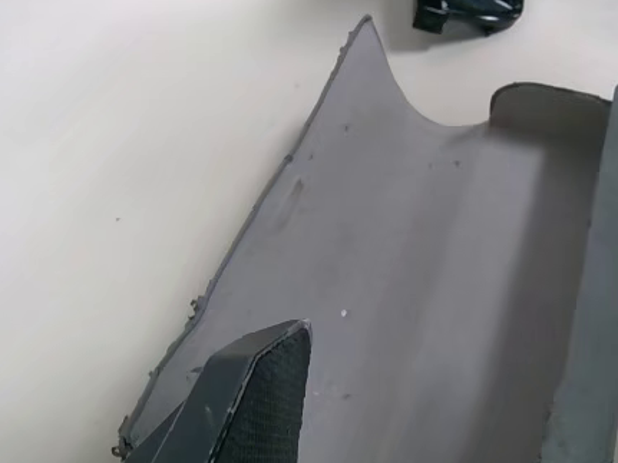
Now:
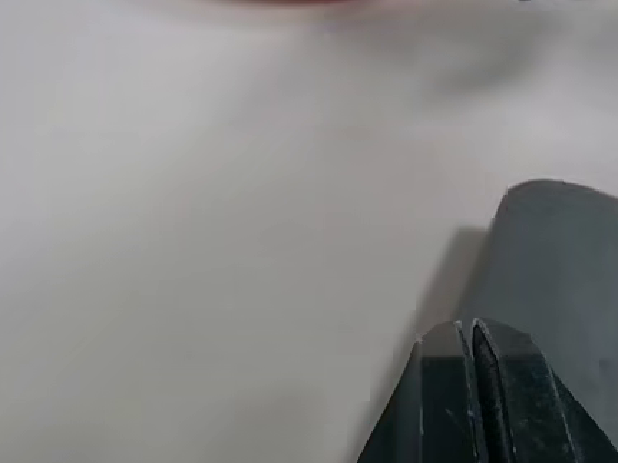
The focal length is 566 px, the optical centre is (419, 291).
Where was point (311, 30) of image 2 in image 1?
out of view
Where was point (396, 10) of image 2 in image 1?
out of view
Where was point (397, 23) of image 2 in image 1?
out of view
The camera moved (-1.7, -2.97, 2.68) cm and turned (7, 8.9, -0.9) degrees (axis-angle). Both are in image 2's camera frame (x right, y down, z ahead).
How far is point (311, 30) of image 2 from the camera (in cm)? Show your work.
Same point in image 1: out of view, so can't triangulate
Depth by eye ≈ 28.0 cm
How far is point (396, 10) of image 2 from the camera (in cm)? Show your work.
Same point in image 1: out of view, so can't triangulate
Depth by eye ≈ 29.7 cm
